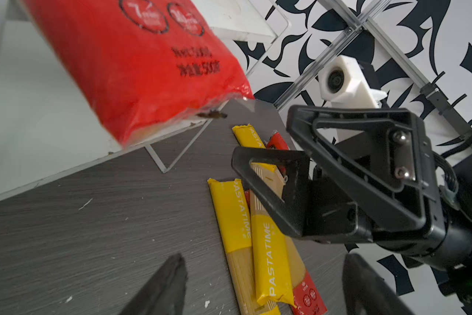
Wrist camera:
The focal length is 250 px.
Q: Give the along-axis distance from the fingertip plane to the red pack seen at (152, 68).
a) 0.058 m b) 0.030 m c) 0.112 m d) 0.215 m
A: b
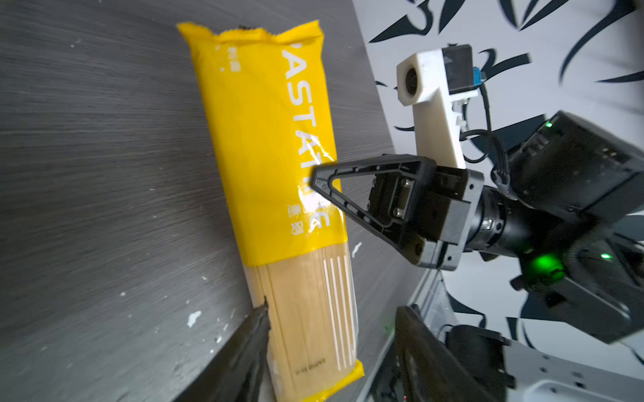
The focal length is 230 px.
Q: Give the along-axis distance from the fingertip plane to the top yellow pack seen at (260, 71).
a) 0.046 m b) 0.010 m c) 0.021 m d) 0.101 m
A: d
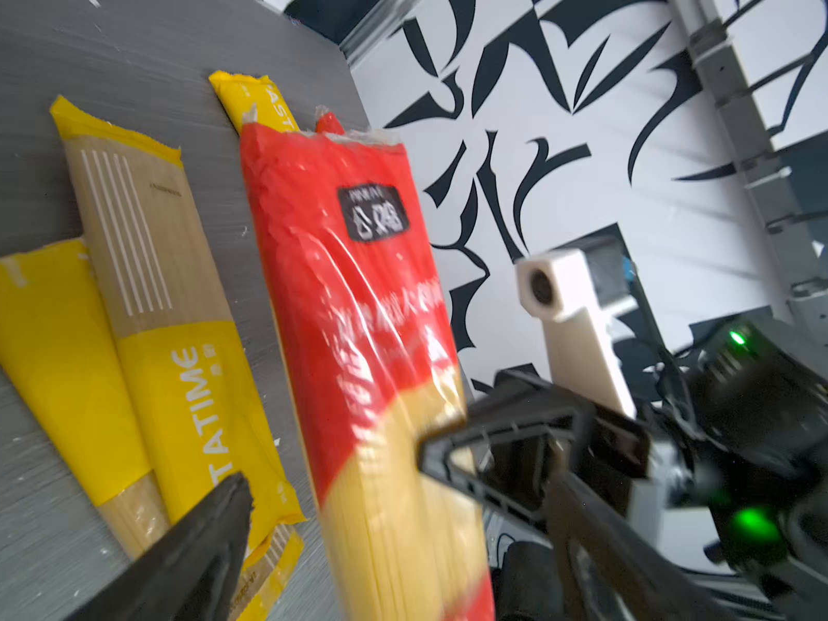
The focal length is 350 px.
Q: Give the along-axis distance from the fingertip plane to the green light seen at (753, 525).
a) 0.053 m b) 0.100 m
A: a
